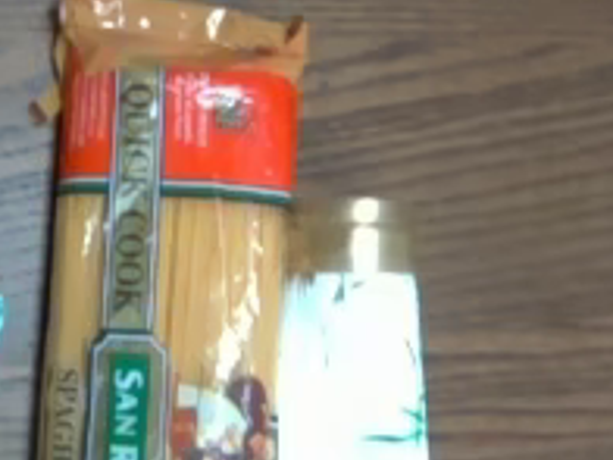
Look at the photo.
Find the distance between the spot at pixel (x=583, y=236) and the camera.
462 millimeters.
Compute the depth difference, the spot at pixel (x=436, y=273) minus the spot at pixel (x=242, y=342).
84 millimeters.
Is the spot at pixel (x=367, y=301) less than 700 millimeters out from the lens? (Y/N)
Y.
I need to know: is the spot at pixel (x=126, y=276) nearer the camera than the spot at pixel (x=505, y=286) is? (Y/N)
Y.
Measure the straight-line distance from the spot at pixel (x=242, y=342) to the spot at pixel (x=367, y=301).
49 millimeters.
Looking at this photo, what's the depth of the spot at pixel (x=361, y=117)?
422 millimeters.
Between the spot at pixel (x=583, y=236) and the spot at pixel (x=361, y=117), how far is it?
112 millimeters.
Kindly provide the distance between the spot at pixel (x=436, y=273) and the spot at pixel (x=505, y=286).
32 millimeters.
